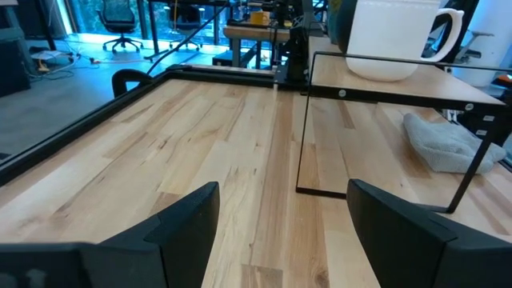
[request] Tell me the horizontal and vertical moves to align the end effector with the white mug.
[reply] Move the gripper 135 millimetres right and 84 millimetres up.
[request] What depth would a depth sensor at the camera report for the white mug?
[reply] It's roughly 281 millimetres from the lens.
